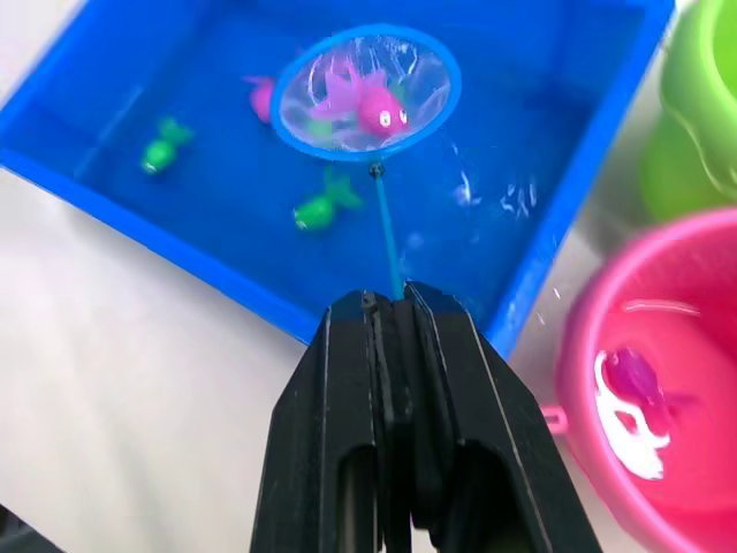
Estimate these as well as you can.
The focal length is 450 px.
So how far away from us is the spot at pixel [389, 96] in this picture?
18.6 centimetres
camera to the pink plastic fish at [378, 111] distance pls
18.5 centimetres
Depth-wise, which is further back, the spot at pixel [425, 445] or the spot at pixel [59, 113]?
The spot at pixel [59, 113]
